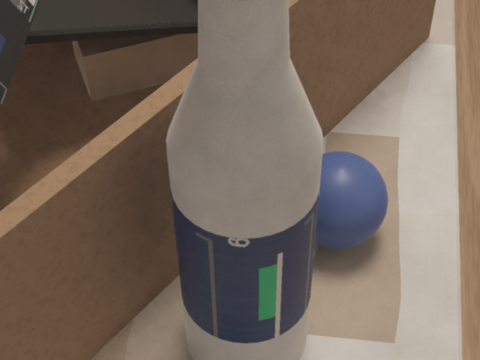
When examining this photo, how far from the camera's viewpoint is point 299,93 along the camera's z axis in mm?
313

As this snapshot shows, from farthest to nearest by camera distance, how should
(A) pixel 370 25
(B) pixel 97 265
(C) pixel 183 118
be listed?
(A) pixel 370 25
(B) pixel 97 265
(C) pixel 183 118

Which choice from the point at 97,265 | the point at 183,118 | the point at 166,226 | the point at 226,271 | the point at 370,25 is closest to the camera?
the point at 183,118

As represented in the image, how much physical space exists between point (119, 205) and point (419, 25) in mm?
271

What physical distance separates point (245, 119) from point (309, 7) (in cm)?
15.2

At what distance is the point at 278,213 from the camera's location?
32.7cm

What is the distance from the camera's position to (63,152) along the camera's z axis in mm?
520

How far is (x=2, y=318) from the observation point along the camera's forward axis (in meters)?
0.35

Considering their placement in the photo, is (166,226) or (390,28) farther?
(390,28)

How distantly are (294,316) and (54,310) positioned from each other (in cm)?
10.5

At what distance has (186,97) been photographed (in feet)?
1.04

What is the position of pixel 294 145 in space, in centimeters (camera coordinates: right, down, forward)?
(1.9, -1.2, 31.4)

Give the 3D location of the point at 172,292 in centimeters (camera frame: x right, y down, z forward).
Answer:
(-3.5, 5.8, 45.7)

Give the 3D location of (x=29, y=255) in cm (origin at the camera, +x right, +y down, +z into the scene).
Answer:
(-8.3, 3.0, 34.9)

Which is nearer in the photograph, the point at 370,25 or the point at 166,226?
the point at 166,226

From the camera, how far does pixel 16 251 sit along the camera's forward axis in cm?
34.1

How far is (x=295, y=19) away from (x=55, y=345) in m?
0.19

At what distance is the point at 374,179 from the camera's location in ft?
1.47

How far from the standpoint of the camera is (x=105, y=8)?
1.610 ft

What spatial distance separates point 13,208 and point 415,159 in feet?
0.86

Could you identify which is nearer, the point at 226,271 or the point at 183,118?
the point at 183,118

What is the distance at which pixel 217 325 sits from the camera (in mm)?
384

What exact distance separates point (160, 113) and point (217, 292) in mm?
80
